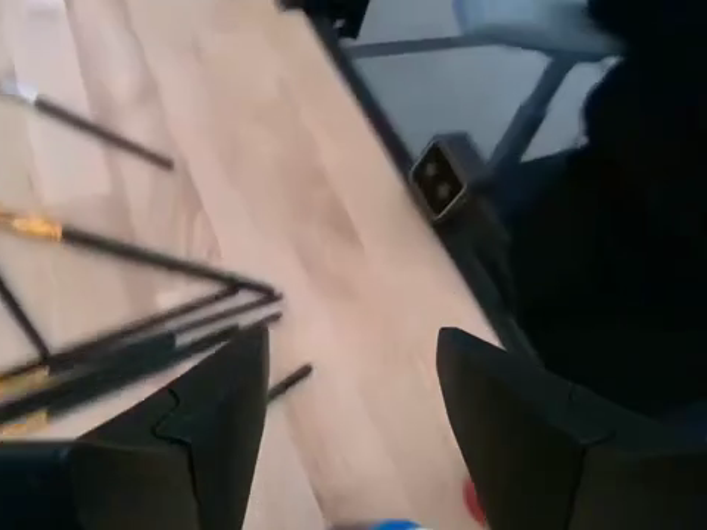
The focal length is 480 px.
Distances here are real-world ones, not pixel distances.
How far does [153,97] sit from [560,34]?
0.57 m

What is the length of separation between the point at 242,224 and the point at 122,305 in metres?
0.09

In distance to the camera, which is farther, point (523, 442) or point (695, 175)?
point (695, 175)

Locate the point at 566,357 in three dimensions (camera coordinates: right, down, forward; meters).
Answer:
(0.261, 0.114, 0.610)

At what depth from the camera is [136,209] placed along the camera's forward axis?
29.5 centimetres

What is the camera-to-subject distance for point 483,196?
320 millimetres

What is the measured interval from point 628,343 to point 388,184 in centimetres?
44.2

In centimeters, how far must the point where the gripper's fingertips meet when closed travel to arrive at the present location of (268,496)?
16.8

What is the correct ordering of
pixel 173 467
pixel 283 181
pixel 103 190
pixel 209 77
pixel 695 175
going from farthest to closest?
1. pixel 695 175
2. pixel 209 77
3. pixel 283 181
4. pixel 103 190
5. pixel 173 467

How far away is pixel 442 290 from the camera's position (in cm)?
33.0

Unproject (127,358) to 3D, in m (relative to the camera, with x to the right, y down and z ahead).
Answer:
(-0.123, 0.051, 0.248)

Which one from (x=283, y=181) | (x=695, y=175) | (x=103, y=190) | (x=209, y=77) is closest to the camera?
(x=103, y=190)

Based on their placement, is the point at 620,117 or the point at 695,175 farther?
the point at 620,117

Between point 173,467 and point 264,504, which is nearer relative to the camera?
point 173,467

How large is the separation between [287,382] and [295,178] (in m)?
0.15

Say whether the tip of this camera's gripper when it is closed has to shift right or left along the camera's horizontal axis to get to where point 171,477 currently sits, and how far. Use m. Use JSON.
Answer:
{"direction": "left", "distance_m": 0.021}

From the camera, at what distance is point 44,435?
221mm

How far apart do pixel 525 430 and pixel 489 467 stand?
0.63 inches

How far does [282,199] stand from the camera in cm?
33.0

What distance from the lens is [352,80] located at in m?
0.41

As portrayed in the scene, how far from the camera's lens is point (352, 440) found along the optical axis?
26.4cm

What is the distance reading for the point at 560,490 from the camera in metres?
0.07

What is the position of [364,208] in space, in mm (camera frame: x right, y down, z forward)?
(7, -41, 346)

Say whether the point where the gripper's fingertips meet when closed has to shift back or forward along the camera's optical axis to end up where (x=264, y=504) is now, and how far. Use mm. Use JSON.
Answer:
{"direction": "forward", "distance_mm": 126}

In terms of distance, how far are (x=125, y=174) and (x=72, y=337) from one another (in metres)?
0.12

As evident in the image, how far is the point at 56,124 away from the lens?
30.9cm

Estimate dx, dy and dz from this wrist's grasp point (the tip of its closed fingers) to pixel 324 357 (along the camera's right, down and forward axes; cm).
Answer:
(-1.8, 3.5, 17.3)
